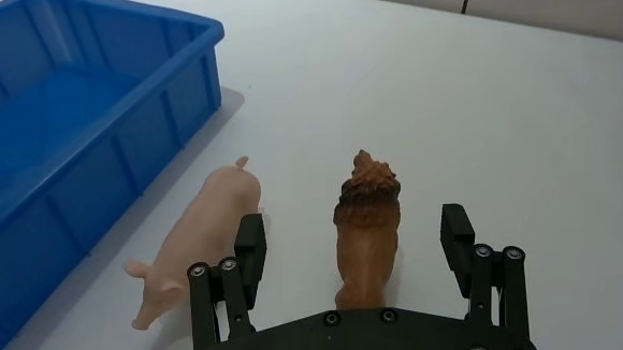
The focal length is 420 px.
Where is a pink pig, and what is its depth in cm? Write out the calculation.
Pixel: (203, 236)
Edge pixels: (143, 298), (256, 178)
Size in the image = √((256 − 143)² + (298 − 178)²) = 165 px
Physical size ≈ 8.1 cm
Depth = focal length × physical size ÷ size in the image = 420 × 8.1 ÷ 165 = 20.6 cm
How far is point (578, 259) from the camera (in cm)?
25.7
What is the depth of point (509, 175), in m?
0.308
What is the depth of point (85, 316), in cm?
21.8
